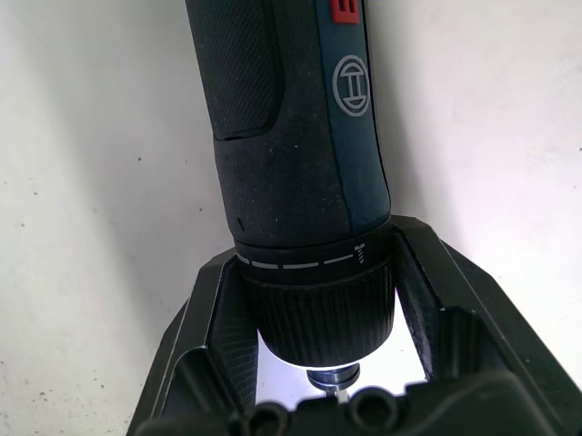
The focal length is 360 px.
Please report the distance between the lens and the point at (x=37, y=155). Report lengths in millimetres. 120
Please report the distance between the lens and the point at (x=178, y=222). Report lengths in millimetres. 113
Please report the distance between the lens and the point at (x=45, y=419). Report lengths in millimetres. 158
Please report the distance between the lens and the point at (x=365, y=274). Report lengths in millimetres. 76
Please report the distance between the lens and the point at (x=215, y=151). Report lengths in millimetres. 79
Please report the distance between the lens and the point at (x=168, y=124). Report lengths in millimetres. 102
